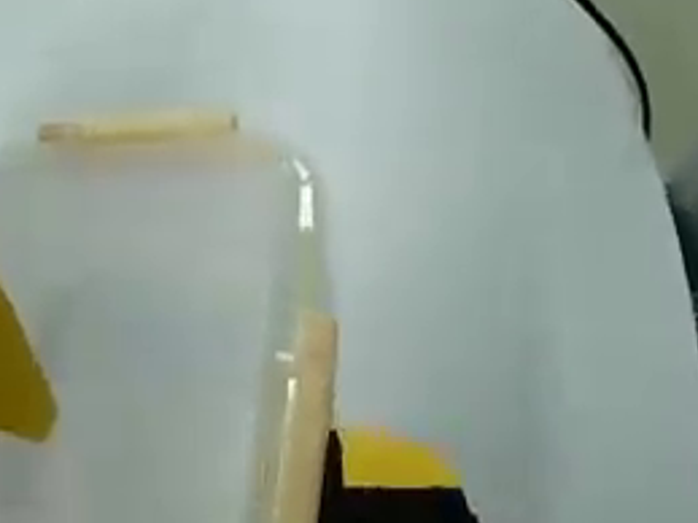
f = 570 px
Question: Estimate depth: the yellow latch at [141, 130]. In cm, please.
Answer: 24.6 centimetres.

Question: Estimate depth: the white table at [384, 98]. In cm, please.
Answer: 25.2 centimetres.

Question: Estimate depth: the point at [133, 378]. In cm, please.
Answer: 19.3 centimetres.

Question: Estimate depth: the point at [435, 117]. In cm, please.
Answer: 24.7 centimetres.

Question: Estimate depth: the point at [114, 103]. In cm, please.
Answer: 25.4 centimetres.

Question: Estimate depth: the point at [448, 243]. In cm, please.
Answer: 21.9 centimetres.

